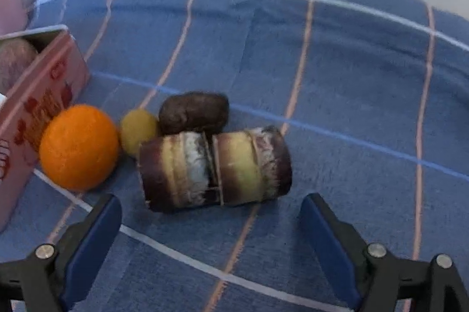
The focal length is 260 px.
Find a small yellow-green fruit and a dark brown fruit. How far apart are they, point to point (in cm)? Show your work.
Small yellow-green fruit: pixel (139, 131), depth ≈ 13.0 cm
Dark brown fruit: pixel (194, 112), depth ≈ 12.7 cm
Gap in the image plane ≈ 2.9 cm
Depth gap = 13.0 − 12.7 = 0.3 cm
Total distance = √(gap in the image plane² + depth gap²) = √(2.9² + 0.3²) = 2.9 cm
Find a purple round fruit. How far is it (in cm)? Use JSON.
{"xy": [13, 60], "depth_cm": 16.2}
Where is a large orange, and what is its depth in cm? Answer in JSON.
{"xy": [77, 146], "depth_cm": 11.3}
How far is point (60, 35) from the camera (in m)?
0.158
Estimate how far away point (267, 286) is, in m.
0.096
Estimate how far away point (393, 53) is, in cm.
13.5
